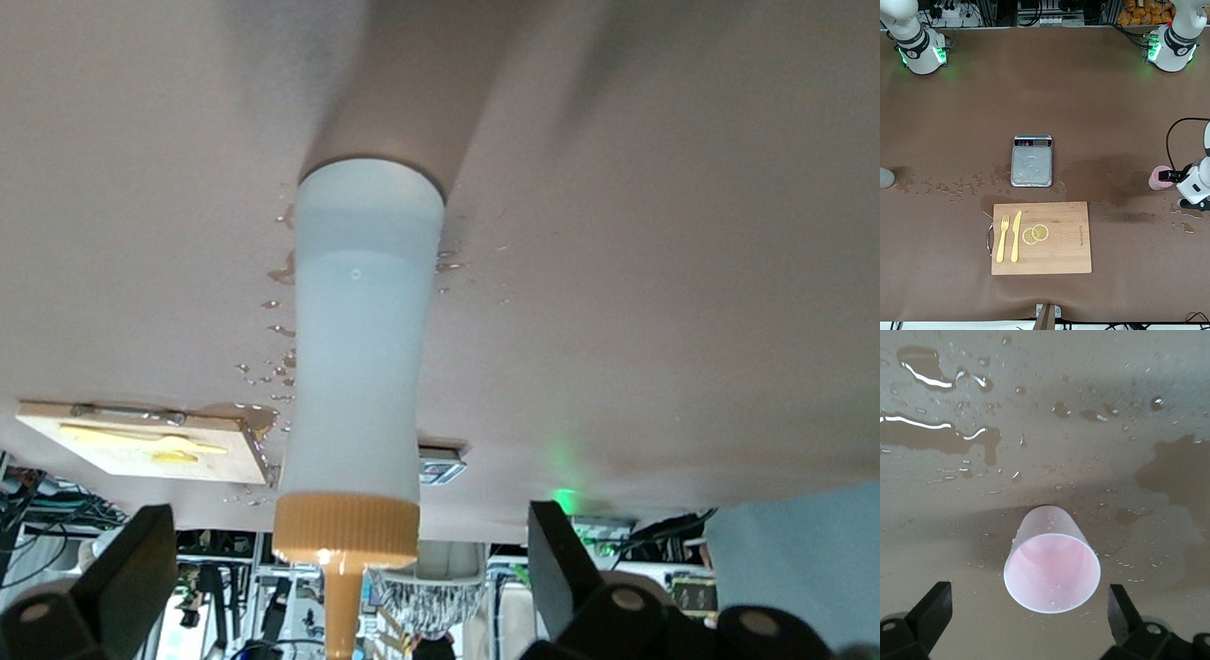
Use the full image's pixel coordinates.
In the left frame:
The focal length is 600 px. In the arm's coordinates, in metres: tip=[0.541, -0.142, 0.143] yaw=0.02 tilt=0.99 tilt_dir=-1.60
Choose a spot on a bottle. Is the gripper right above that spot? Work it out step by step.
Bottle: at (357, 354)
Going straight down, the gripper lands at: (388, 103)
Gap right in the picture ≈ -0.007 m
Gap up in the picture ≈ -0.039 m
Picture right, in the arm's axes = (cos(yaw), sin(yaw)) = (cos(0.02), sin(0.02)) = (1.000, 0.020)
Picture up, in the arm's axes = (-sin(yaw), cos(yaw)) = (-0.020, 1.000)
Move = gap right × picture right + gap up × picture up = -0.007 × (1.000, 0.020) + (-0.039) × (-0.020, 1.000) = (-0.006, -0.039) m
New position = tip + move = (0.541, -0.142) + (-0.006, -0.039) = (0.535, -0.181) m
Length of the move = √((-0.006)² + (-0.039)²) = 0.039 m
Lined up (within 0.02 m)? 0.039 ≥ 0.02, so no
